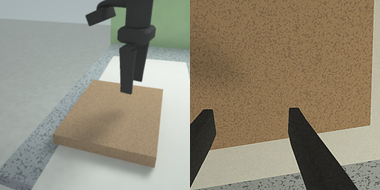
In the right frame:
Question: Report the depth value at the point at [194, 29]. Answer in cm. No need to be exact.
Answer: 17

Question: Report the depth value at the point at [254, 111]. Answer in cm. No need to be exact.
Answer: 21

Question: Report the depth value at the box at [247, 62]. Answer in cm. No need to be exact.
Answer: 19

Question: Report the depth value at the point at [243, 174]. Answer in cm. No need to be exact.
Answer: 29

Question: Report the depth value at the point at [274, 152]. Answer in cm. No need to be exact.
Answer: 27

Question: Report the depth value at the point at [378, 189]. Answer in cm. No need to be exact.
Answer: 32

